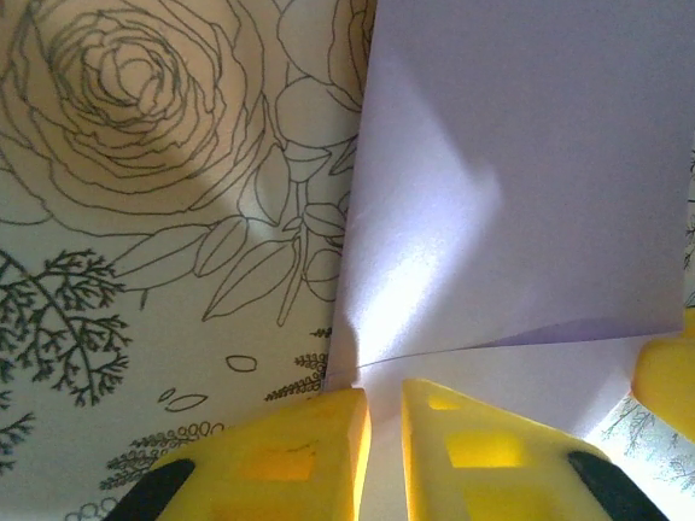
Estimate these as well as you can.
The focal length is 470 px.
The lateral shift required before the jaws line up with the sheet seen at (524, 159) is 3.0 cm right.
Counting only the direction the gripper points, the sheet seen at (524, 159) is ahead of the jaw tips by 2.6 cm.
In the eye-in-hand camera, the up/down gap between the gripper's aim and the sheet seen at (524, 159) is 4.3 cm up.
